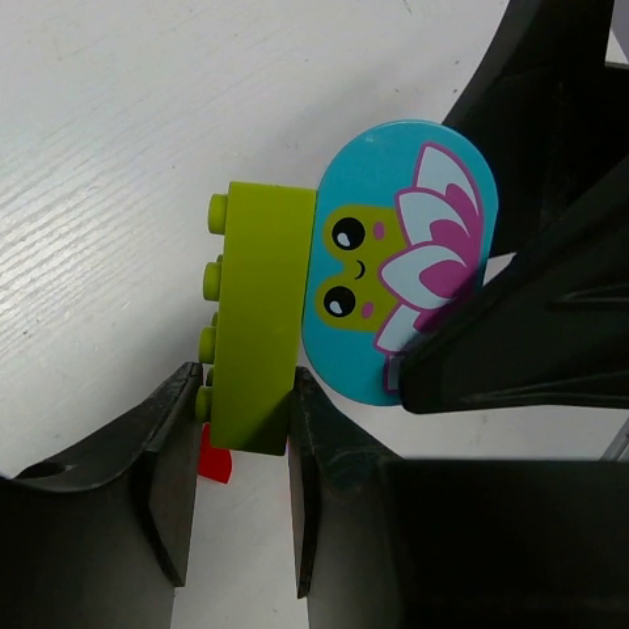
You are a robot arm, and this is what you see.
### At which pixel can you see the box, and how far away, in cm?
no box visible

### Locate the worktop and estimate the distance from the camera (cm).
[12, 197], 25.4 cm

